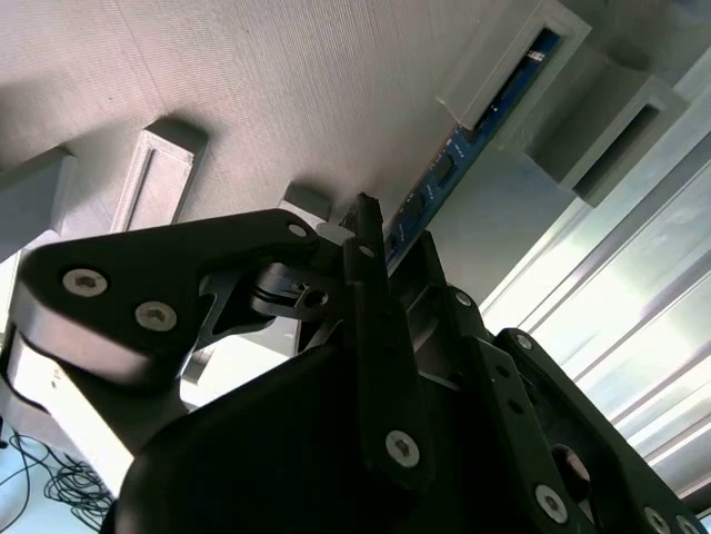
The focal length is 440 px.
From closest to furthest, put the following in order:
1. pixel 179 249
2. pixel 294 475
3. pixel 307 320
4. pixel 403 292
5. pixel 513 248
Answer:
pixel 294 475 < pixel 179 249 < pixel 307 320 < pixel 403 292 < pixel 513 248

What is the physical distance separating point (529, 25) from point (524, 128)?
0.038 metres

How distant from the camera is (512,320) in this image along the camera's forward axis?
19.2 centimetres

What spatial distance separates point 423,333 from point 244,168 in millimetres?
81

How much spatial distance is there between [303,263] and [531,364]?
64 millimetres

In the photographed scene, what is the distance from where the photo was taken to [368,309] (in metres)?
0.095

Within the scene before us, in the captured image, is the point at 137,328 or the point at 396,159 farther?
the point at 396,159

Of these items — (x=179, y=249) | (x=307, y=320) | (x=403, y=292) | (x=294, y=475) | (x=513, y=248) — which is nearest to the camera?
(x=294, y=475)

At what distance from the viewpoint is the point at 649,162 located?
154mm

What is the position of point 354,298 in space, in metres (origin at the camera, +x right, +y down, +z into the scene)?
(0.000, 0.008, 0.098)

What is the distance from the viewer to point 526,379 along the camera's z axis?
0.113 meters

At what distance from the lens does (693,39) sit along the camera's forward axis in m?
0.128

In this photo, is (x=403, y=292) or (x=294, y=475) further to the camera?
(x=403, y=292)

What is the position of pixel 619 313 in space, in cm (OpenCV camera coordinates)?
(11.5, 2.1, 18.9)

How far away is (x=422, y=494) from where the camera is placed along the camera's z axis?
6.3 centimetres

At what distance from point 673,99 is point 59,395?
0.498ft

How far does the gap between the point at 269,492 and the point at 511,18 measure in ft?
0.409

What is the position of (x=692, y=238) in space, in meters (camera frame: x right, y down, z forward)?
(0.132, -0.010, 0.169)

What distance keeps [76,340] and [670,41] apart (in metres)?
0.168

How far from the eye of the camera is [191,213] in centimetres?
15.9

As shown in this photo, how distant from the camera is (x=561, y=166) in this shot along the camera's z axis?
5.12 inches

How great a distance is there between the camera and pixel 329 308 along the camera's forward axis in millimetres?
114

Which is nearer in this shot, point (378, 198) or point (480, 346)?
point (480, 346)
